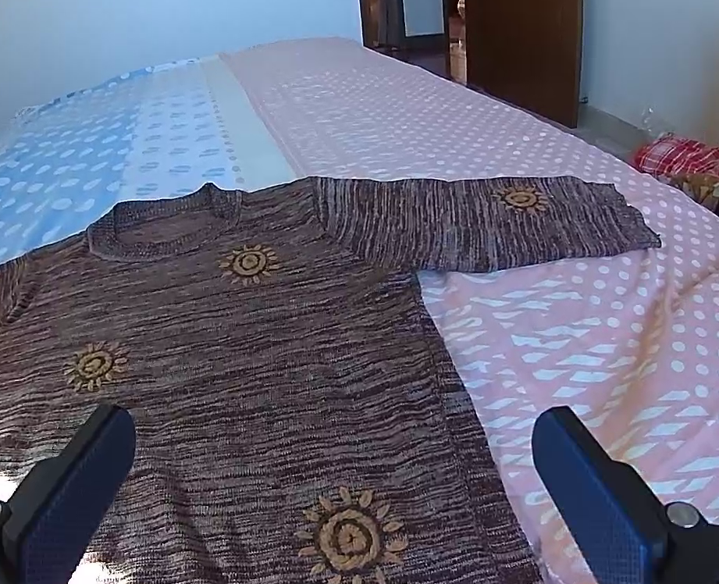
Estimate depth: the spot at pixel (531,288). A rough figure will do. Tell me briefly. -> Somewhere near 0.36 metres.
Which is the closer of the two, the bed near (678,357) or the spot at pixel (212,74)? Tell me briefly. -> The bed near (678,357) is nearer the lens.
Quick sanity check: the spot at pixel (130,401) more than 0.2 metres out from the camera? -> yes
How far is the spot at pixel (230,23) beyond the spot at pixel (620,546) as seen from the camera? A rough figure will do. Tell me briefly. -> 1.98 metres.
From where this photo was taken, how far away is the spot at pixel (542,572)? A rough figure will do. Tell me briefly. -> Close to 0.21 metres.
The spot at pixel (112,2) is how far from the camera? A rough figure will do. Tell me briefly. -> That's 1.76 metres.
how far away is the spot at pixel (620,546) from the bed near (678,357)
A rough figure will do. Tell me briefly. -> Straight line: 0.27 metres.
